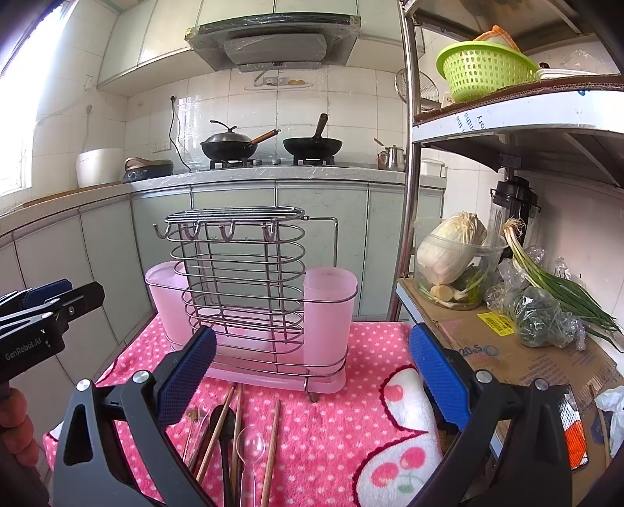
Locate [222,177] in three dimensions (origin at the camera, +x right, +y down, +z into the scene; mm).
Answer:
(-386, -342, 935)

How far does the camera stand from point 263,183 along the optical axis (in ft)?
3.154

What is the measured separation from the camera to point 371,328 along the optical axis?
41.6 cm

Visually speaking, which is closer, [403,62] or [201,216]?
[201,216]

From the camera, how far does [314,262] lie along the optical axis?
1.087 metres

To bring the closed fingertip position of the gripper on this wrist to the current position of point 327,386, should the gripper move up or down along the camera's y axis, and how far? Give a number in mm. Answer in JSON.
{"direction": "down", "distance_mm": 126}

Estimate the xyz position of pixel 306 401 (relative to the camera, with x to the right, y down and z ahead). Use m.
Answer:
(-0.009, 0.192, 0.282)

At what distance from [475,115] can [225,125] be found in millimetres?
1382

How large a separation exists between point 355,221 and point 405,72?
2.187ft

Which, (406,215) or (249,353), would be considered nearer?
(249,353)

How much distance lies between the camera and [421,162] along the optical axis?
3.249 ft

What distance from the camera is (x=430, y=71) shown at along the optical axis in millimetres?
879

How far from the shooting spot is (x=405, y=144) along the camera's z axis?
1.402 m

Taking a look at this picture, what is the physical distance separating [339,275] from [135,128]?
2002 mm

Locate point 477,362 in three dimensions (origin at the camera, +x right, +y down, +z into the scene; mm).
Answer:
(253, 162, 281)

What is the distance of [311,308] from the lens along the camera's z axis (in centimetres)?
24.5

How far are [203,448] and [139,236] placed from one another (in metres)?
1.176

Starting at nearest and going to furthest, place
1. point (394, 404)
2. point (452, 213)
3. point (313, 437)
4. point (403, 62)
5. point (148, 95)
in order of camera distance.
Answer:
1. point (313, 437)
2. point (394, 404)
3. point (452, 213)
4. point (403, 62)
5. point (148, 95)

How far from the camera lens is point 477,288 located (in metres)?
0.417

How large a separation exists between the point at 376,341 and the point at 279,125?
143.0 cm

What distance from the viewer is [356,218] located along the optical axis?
1.021 meters

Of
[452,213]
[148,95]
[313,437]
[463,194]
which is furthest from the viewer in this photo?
[148,95]

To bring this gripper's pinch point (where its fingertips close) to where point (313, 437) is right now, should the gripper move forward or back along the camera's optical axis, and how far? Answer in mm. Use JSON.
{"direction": "forward", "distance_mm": 97}

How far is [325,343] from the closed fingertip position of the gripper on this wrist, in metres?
0.144

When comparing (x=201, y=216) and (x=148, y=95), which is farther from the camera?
(x=148, y=95)

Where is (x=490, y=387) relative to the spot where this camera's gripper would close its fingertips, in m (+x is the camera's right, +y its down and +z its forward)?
(0.059, 0.008, -0.073)

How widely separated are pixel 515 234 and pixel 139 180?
4.688 ft
